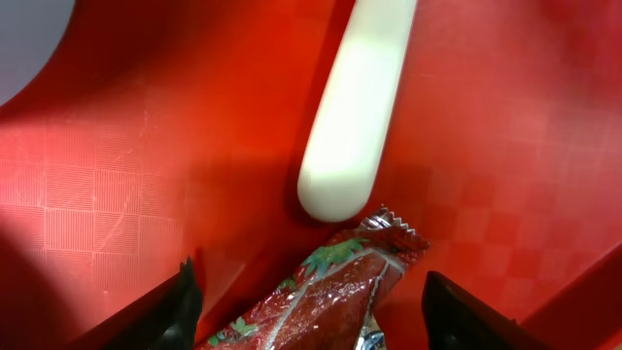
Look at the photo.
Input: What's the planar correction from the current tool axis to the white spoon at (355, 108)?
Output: Move the gripper 1.3 cm to the right and 5.1 cm up.
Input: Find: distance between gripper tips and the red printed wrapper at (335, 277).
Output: Close to 1.1 cm.
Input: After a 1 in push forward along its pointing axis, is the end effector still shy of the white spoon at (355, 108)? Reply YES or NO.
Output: NO
